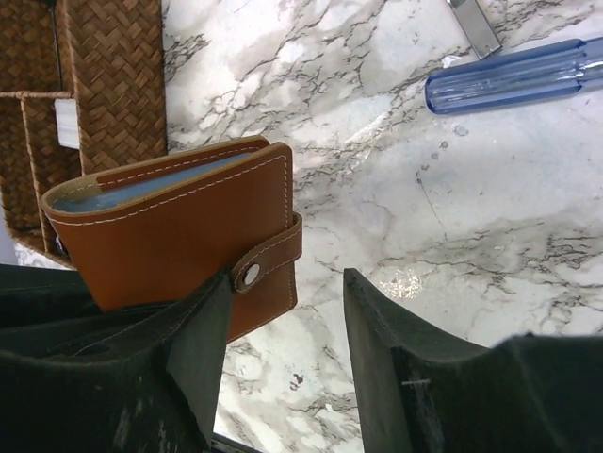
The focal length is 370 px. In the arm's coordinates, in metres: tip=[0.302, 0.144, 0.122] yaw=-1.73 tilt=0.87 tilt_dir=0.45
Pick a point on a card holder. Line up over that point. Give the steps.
Card holder: pixel (147, 228)
Where the gripper would land: (391, 231)
Error right in the image ≈ -0.018 m
Error up in the image ≈ 0.026 m
Image right, in the arm's axes = (cos(yaw), sin(yaw)) = (cos(-1.73), sin(-1.73)) = (-0.159, -0.987)
Image up, in the arm's axes = (-sin(yaw), cos(yaw)) = (0.987, -0.159)
Move = error right * image right + error up * image up = -0.018 * (-0.159, -0.987) + 0.026 * (0.987, -0.159) = (0.029, 0.014) m
New position = tip + move = (0.302, 0.144) + (0.029, 0.014) = (0.331, 0.158) m
Length of the move = sqrt(0.029^2 + 0.014^2) = 0.032 m
Lined up to begin with (within 0.02 m)? 0.032 >= 0.02, so no
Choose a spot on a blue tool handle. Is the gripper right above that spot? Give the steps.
Blue tool handle: pixel (551, 71)
Where the gripper would land: (391, 231)
Error right in the image ≈ 0.080 m
Error up in the image ≈ 0.084 m
Image right, in the arm's axes = (cos(yaw), sin(yaw)) = (cos(-1.73), sin(-1.73)) = (-0.159, -0.987)
Image up, in the arm's axes = (-sin(yaw), cos(yaw)) = (0.987, -0.159)
Move = error right * image right + error up * image up = 0.080 * (-0.159, -0.987) + 0.084 * (0.987, -0.159) = (0.070, -0.092) m
New position = tip + move = (0.302, 0.144) + (0.070, -0.092) = (0.372, 0.052) m
Length of the move = sqrt(0.070^2 + (-0.092)^2) = 0.116 m
Lined up (within 0.02 m)? 0.116 >= 0.02, so no
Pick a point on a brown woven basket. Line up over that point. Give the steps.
Brown woven basket: pixel (107, 38)
Where the gripper would land: (391, 231)
Error right in the image ≈ -0.210 m
Error up in the image ≈ 0.141 m
Image right, in the arm's axes = (cos(yaw), sin(yaw)) = (cos(-1.73), sin(-1.73)) = (-0.159, -0.987)
Image up, in the arm's axes = (-sin(yaw), cos(yaw)) = (0.987, -0.159)
Move = error right * image right + error up * image up = -0.210 * (-0.159, -0.987) + 0.141 * (0.987, -0.159) = (0.173, 0.185) m
New position = tip + move = (0.302, 0.144) + (0.173, 0.185) = (0.475, 0.329) m
Length of the move = sqrt(0.173^2 + 0.185^2) = 0.253 m
Lined up to begin with (within 0.02 m)? 0.253 >= 0.02, so no
